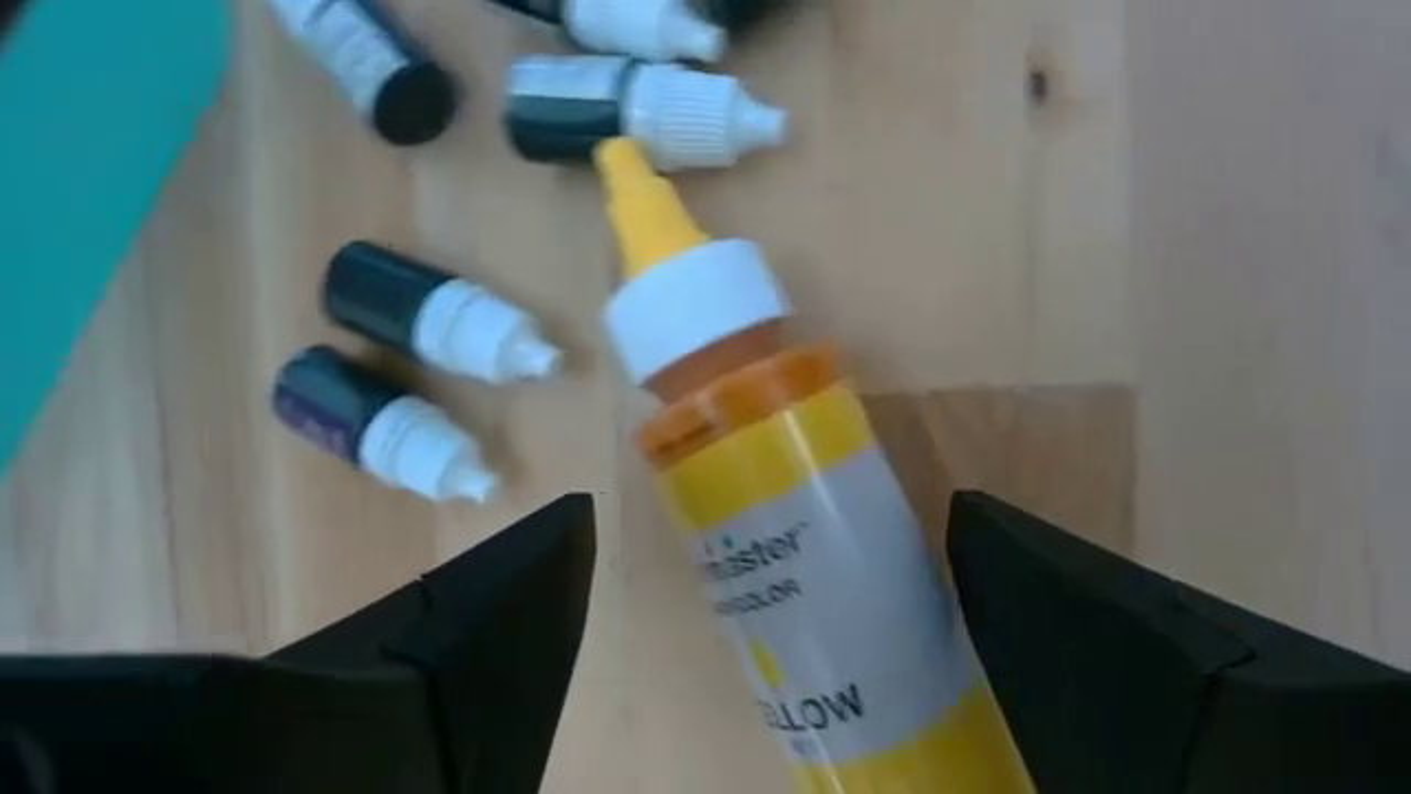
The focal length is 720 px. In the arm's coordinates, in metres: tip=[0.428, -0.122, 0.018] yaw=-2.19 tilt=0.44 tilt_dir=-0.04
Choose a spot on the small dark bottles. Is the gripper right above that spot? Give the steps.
Small dark bottles: pixel (419, 309)
Where the gripper would land: (776, 527)
Offset right in the image ≈ -0.067 m
Offset up in the image ≈ 0.037 m
Image right, in the arm's axes = (cos(yaw), sin(yaw)) = (cos(-2.19), sin(-2.19)) = (-0.580, -0.814)
Image up, in the arm's axes = (-sin(yaw), cos(yaw)) = (0.814, -0.580)
Move = offset right × image right + offset up × image up = -0.067 × (-0.580, -0.814) + 0.037 × (0.814, -0.580) = (0.069, 0.033) m
New position = tip + move = (0.428, -0.122) + (0.069, 0.033) = (0.497, -0.089) m
Distance to move = √(0.069² + 0.033²) = 0.076 m
Lined up (within 0.02 m)? 0.076 ≥ 0.02, so no
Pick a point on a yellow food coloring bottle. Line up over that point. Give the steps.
Yellow food coloring bottle: pixel (805, 585)
Where the gripper would land: (776, 527)
Offset right in the image ≈ 0.006 m
Offset up in the image ≈ -0.005 m
Image right, in the arm's axes = (cos(yaw), sin(yaw)) = (cos(-2.19), sin(-2.19)) = (-0.580, -0.814)
Image up, in the arm's axes = (-sin(yaw), cos(yaw)) = (0.814, -0.580)
Move = offset right × image right + offset up × image up = 0.006 × (-0.580, -0.814) + (-0.005) × (0.814, -0.580) = (-0.008, -0.002) m
New position = tip + move = (0.428, -0.122) + (-0.008, -0.002) = (0.420, -0.124) m
Distance to move = √((-0.008)² + (-0.002)²) = 0.008 m
Lined up before the move (within 0.02 m)? 0.008 < 0.02, so yes
